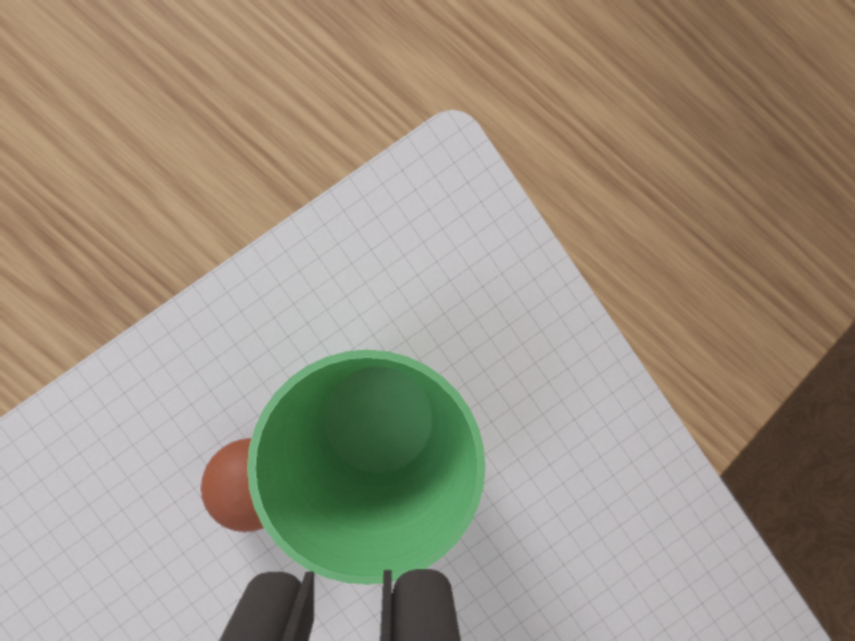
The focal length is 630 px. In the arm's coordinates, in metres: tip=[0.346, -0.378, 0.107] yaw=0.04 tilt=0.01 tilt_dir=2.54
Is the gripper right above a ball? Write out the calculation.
Ball: at (230, 489)
Spot straight below the gripper: (383, 417)
Error right in the image ≈ -0.065 m
Error up in the image ≈ -0.023 m
Image right, in the arm's axes = (cos(yaw), sin(yaw)) = (cos(0.04), sin(0.04)) = (0.999, 0.040)
Image up, in the arm's axes = (-sin(yaw), cos(yaw)) = (-0.040, 0.999)
Move = error right × image right + error up × image up = -0.065 × (0.999, 0.040) + (-0.023) × (-0.040, 0.999) = (-0.064, -0.026) m
New position = tip + move = (0.346, -0.378) + (-0.064, -0.026) = (0.282, -0.404) m
Length of the move = √((-0.064)² + (-0.026)²) = 0.069 m
Lined up (within 0.02 m)? 0.069 ≥ 0.02, so no
